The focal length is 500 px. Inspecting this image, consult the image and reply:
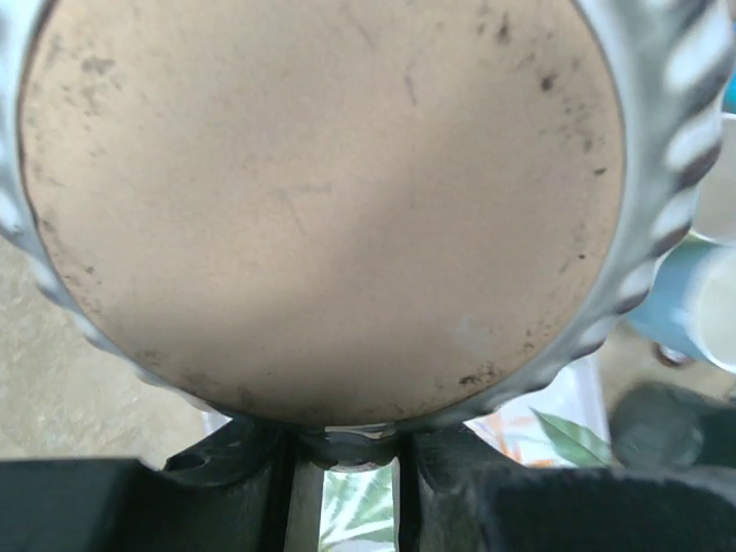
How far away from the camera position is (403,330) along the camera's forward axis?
2.86 inches

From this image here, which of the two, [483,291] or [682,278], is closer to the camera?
[483,291]

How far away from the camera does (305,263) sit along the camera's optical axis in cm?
6.8

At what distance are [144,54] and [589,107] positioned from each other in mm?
53

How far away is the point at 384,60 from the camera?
0.056 metres

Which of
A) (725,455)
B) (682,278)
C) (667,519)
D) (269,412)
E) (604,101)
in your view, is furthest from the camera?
(725,455)

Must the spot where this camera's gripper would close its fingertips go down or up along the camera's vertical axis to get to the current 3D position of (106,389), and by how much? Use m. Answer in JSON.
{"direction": "down", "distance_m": 0.063}

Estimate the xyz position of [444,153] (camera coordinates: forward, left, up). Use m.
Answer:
(0.061, -0.009, 0.015)

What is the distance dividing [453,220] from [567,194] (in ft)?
0.050

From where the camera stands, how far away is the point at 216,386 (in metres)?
0.079

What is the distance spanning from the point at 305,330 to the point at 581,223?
0.042 metres

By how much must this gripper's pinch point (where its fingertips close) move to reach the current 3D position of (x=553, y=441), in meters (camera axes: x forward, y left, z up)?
(0.259, -0.159, -0.113)

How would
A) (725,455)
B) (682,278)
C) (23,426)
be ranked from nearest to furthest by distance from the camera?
(682,278) < (725,455) < (23,426)

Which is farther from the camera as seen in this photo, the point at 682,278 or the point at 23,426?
the point at 23,426

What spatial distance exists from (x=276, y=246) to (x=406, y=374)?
2.8 centimetres

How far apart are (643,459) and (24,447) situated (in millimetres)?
476

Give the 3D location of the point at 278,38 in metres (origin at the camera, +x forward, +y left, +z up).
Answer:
(0.056, 0.010, 0.027)

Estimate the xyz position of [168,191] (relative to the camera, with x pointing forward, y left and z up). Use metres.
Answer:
(0.064, 0.026, 0.011)

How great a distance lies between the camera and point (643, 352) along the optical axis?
0.412 metres

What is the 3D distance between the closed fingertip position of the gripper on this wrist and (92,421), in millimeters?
337

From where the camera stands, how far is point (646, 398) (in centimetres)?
38.7

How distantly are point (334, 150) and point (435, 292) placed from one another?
2.4 centimetres

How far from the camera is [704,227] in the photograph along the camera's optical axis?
33.1 cm

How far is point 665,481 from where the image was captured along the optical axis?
32 mm

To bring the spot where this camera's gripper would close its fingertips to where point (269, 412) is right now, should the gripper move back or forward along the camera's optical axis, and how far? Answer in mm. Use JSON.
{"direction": "back", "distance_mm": 67}

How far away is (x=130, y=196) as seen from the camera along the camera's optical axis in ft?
0.213

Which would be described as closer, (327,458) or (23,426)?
(327,458)
